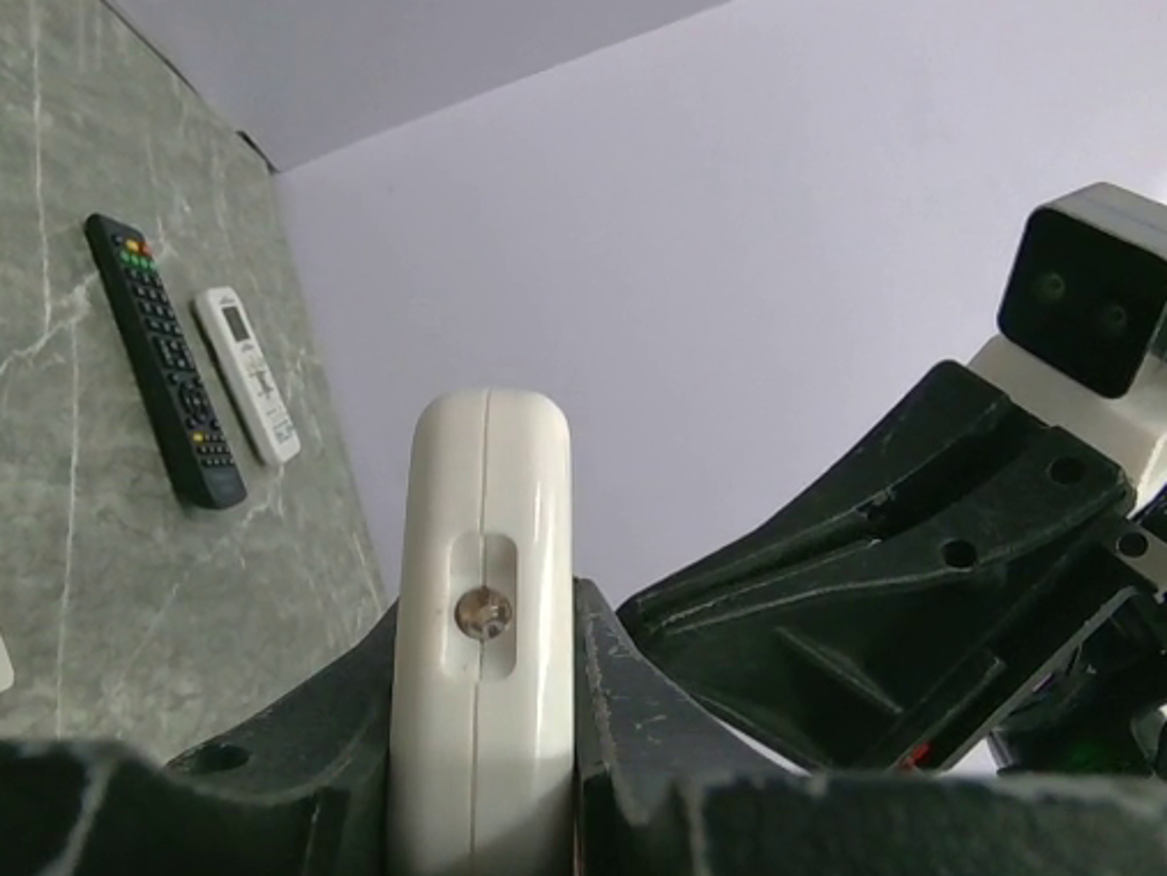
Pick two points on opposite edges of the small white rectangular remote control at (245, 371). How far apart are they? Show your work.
Physical span: about 13.0 cm
Edge pixels: (210, 291), (285, 462)
Span in the image = sqrt((285 - 210)^2 + (462 - 291)^2) = 187 px
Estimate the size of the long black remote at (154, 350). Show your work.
Physical span: about 18.6 cm
Edge pixels: (100, 215), (218, 508)
Span in the image = sqrt((218 - 100)^2 + (508 - 215)^2) = 316 px
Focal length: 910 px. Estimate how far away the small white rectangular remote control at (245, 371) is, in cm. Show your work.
Distance from the camera = focal length * physical span / span in the image = 910 * 13.0 / 187 = 63.3 cm
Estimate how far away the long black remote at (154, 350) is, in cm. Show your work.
Distance from the camera = focal length * physical span / span in the image = 910 * 18.6 / 316 = 53.6 cm
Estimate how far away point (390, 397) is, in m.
0.90
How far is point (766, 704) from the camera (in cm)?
20.1
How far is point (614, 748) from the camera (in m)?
0.08
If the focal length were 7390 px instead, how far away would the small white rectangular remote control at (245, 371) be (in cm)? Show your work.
Distance from the camera = focal length * physical span / span in the image = 7390 * 13.0 / 187 = 513.7 cm
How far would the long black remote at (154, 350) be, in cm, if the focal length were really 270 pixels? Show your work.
Distance from the camera = focal length * physical span / span in the image = 270 * 18.6 / 316 = 15.9 cm
